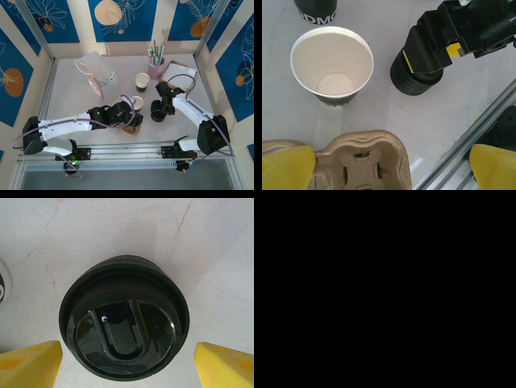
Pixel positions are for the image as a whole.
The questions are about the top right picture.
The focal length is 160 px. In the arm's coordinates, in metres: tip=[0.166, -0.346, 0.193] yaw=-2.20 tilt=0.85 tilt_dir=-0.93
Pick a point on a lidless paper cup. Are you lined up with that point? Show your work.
Lidless paper cup: at (331, 65)
Where the gripper would land if it went straight down: (361, 152)
Offset right in the image: about -0.052 m
Offset up in the image: about 0.131 m
Image right, in the arm's axes = (cos(yaw), sin(yaw)) = (cos(-2.20), sin(-2.20)) = (-0.589, -0.808)
Image up, in the arm's axes = (-sin(yaw), cos(yaw)) = (0.808, -0.589)
Move = offset right * image right + offset up * image up = -0.052 * (-0.589, -0.808) + 0.131 * (0.808, -0.589) = (0.136, -0.035) m
Goal = tip + move = (0.166, -0.346) + (0.136, -0.035) = (0.302, -0.381) m
Distance to move = sqrt(0.136^2 + (-0.035)^2) = 0.140 m
Lined up (within 0.02 m)? 0.140 >= 0.02, so no
